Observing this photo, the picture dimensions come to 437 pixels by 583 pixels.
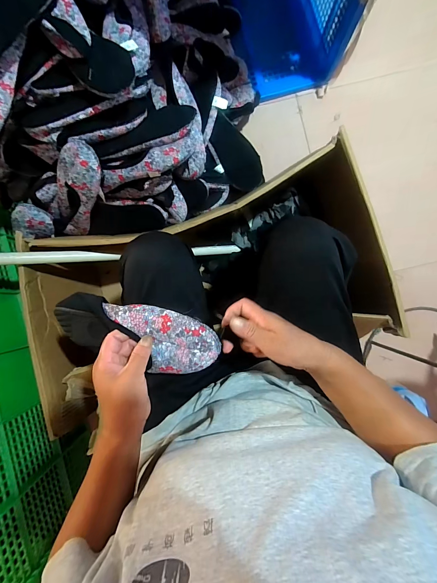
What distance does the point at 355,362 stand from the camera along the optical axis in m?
0.363

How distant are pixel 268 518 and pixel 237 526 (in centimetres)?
2.7

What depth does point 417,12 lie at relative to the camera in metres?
1.081

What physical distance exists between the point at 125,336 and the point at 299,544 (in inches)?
10.91

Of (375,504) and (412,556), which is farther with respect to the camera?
(375,504)

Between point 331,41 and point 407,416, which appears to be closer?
point 407,416

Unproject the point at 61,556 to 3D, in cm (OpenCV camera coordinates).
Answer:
(-16.3, 27.5, 28.7)

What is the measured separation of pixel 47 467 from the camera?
2.194 ft

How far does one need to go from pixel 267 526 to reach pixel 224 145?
0.754 m

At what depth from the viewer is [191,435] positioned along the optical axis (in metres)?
0.367

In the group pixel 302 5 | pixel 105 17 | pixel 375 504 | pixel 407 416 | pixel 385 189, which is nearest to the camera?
pixel 375 504

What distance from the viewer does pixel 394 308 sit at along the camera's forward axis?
559 mm

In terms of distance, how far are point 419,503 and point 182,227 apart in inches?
21.23

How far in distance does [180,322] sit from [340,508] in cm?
24.6

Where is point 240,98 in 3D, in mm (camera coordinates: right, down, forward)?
(62, -542, 779)

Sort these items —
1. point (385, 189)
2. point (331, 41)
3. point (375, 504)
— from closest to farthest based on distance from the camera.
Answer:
1. point (375, 504)
2. point (331, 41)
3. point (385, 189)

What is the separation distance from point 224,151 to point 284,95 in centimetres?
35.0

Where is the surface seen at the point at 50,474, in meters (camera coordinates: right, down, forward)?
(-0.409, 0.445, 0.672)

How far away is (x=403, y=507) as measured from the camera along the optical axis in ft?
0.755

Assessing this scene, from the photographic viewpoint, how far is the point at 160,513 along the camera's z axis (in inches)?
10.62

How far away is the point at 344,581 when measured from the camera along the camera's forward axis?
18.5 centimetres

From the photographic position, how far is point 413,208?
0.962 m

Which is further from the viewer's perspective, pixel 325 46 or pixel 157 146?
pixel 325 46
